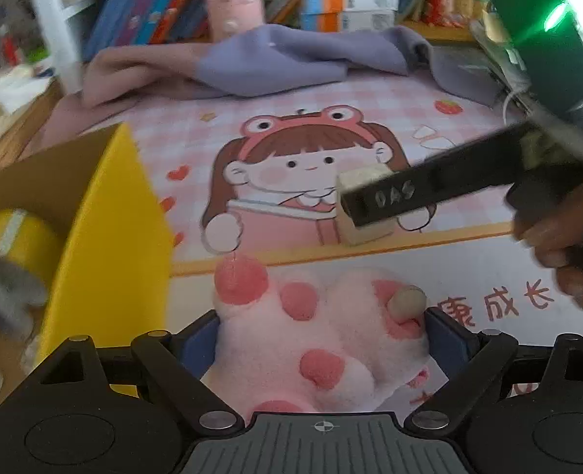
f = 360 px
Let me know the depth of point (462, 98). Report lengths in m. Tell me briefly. Point (462, 98) appears at a camera distance of 0.424 m.
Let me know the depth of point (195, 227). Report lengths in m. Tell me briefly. Point (195, 227) appears at a camera distance of 0.310 m.
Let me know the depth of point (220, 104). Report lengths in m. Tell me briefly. Point (220, 104) appears at a camera distance of 0.449 m.
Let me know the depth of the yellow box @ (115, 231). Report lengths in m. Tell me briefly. The yellow box @ (115, 231) appears at a camera distance of 0.193 m.
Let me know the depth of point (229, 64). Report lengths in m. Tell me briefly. Point (229, 64) appears at a camera distance of 0.415 m.
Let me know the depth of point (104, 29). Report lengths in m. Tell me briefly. Point (104, 29) appears at a camera distance of 0.511 m.
